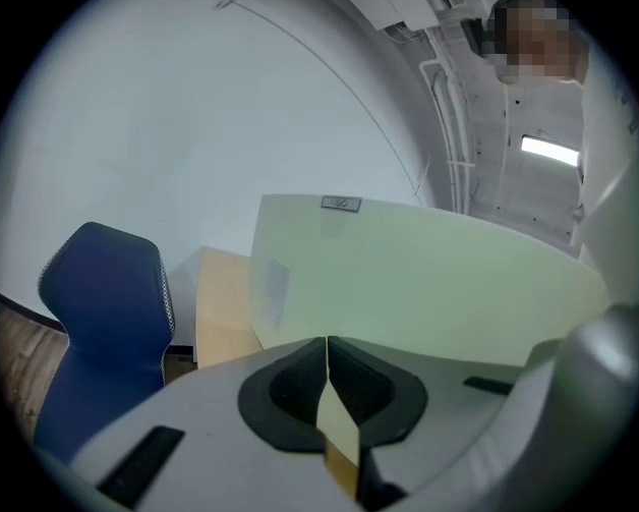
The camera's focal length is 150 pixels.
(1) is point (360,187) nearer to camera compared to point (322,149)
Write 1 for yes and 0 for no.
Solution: 0
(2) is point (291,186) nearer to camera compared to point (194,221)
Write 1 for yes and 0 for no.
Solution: 0
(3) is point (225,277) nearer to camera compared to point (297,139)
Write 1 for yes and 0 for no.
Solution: 1
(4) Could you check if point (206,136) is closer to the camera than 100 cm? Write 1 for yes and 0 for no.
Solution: 1
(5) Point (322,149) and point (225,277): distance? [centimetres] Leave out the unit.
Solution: 91.2
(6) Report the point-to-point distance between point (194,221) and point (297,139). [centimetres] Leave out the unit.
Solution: 70.0
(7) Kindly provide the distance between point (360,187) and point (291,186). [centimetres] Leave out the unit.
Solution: 61.9
